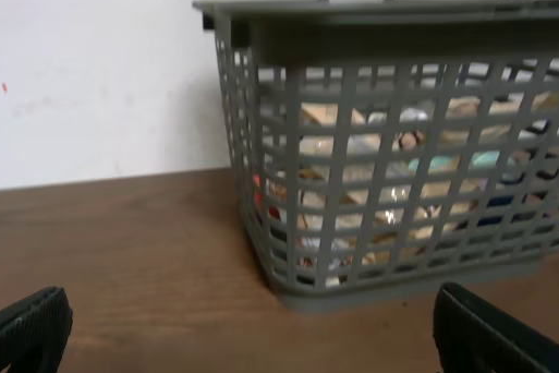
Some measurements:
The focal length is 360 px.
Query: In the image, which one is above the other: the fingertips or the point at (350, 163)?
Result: the point at (350, 163)
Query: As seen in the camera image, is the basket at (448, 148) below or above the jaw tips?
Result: above
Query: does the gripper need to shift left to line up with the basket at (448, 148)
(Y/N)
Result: N
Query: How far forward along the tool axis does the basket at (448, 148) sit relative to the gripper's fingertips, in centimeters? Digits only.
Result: 17.2
